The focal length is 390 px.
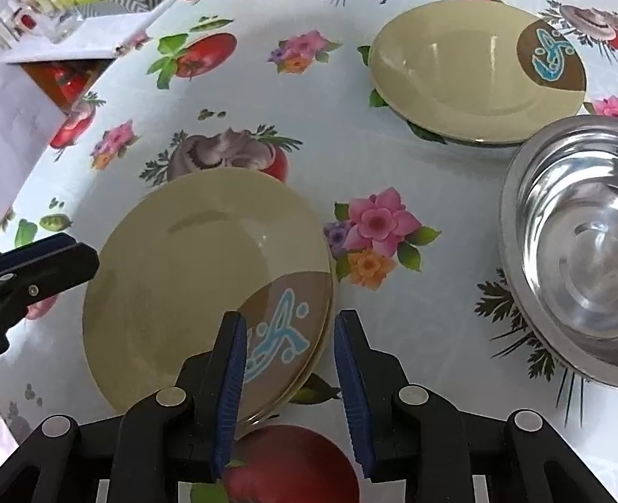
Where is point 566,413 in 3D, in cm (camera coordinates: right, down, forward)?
(11.7, 7.5, 13.4)

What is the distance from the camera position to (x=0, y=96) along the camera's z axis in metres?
0.76

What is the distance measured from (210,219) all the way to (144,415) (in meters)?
0.15

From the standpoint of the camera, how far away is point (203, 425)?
74mm

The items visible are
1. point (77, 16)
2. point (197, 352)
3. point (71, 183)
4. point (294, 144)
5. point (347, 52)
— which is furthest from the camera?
point (77, 16)

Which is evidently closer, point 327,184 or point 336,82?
point 327,184

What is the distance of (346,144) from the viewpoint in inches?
9.01

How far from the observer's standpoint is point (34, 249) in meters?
0.17

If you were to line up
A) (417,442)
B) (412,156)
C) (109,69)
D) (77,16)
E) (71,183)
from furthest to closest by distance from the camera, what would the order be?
(77,16), (109,69), (71,183), (412,156), (417,442)

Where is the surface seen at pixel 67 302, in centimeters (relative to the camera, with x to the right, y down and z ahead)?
(-17.4, 4.0, 23.8)

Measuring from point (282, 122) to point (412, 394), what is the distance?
0.21 metres

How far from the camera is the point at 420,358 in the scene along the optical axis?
16.6 cm

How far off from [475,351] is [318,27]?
279 mm

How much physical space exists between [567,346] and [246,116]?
0.24m

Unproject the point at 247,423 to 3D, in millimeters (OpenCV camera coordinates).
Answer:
(-26, 77, 158)

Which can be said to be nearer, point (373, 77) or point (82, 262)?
point (82, 262)

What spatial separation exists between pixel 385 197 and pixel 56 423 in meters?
0.18

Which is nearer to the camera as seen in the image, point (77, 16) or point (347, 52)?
point (347, 52)

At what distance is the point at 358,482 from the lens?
14.9 cm

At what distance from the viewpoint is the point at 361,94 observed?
244 millimetres

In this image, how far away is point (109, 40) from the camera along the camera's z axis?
429 mm

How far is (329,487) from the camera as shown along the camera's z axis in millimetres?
151

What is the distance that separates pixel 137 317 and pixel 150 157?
137 millimetres
